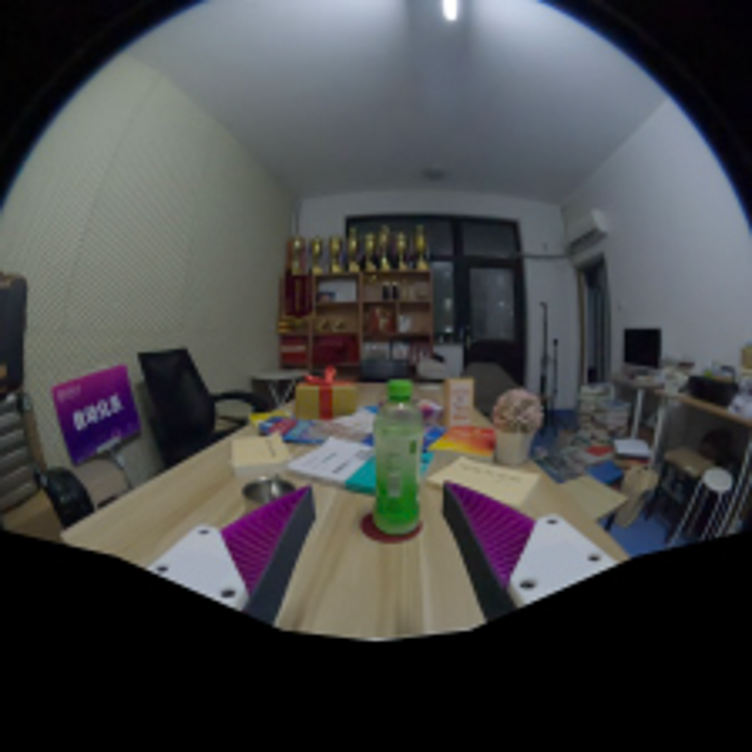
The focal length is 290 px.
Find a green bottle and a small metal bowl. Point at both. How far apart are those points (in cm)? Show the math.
Green bottle: pixel (397, 428), depth ≈ 32.8 cm
Small metal bowl: pixel (263, 488), depth ≈ 38.5 cm
Difference in the image plane ≈ 21.9 cm
Depth difference = 38.5 − 32.8 = 5.7 cm
Straight-line distance = √(difference in the image plane² + depth difference²) = √(21.9² + 5.7²) = 22.6 cm
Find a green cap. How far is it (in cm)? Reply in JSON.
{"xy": [401, 391], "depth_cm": 34.3}
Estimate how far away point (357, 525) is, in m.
0.385
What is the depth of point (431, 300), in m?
3.023
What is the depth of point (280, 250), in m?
2.995
